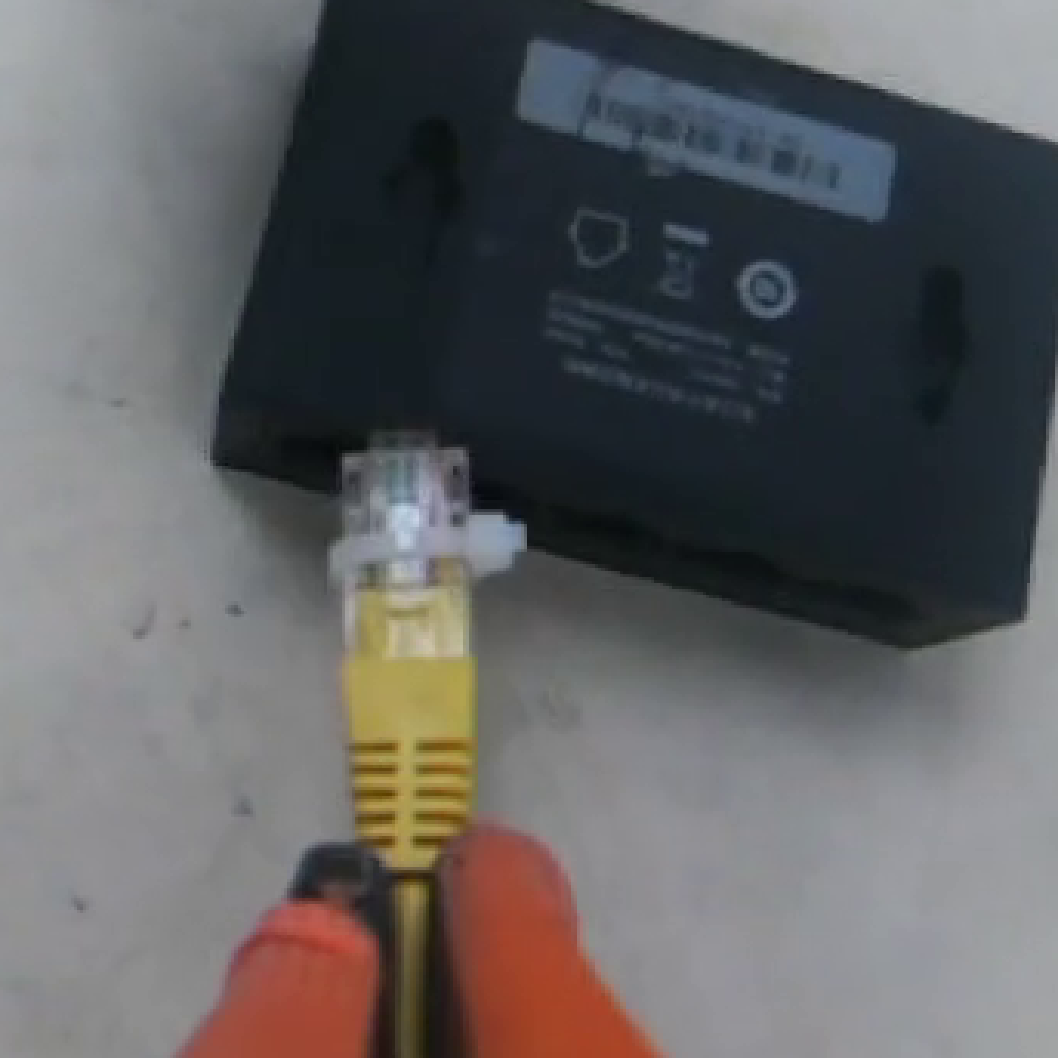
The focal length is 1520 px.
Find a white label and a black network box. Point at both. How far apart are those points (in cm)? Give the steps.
White label: pixel (707, 128), depth: about 15.4 cm
Black network box: pixel (677, 291), depth: about 14.9 cm
Difference across the image: about 1.8 cm
Depth difference = 15.4 - 14.9 = 0.5 cm
Straight-line distance = sqrt(difference across the image^2 + depth difference^2) = sqrt(1.8^2 + 0.5^2) = 1.9 cm
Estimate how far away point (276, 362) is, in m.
0.142
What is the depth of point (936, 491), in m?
0.150
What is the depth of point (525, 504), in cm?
14.9
